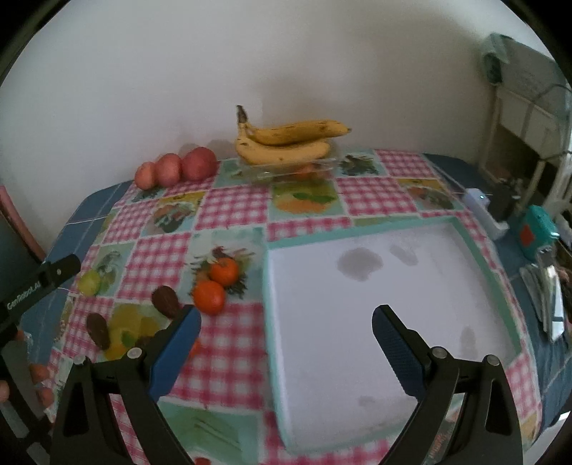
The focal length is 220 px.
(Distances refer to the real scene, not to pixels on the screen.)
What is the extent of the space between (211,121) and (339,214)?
37.7 cm

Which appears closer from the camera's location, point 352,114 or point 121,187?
point 352,114

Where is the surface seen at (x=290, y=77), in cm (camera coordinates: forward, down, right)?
(37.1, -36.1, 1.2)

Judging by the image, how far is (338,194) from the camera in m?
0.360

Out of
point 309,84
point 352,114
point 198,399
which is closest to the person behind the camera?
point 198,399

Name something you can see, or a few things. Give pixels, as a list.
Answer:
- white tray (375, 304)
- teal box (536, 232)

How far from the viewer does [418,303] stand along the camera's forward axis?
221 millimetres

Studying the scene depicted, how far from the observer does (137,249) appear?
330 millimetres

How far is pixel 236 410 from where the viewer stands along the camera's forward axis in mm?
171

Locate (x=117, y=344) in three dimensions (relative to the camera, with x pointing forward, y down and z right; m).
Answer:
(0.217, 0.138, -0.234)

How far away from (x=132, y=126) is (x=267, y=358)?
0.628m

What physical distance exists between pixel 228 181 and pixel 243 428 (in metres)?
0.425

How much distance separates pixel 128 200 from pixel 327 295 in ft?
1.701

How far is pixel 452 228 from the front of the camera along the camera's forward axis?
10.64 inches

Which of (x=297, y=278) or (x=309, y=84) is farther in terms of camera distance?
(x=309, y=84)

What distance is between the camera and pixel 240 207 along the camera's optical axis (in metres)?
0.360

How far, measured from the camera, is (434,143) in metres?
0.444

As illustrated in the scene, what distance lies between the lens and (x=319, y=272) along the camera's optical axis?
10.44 inches
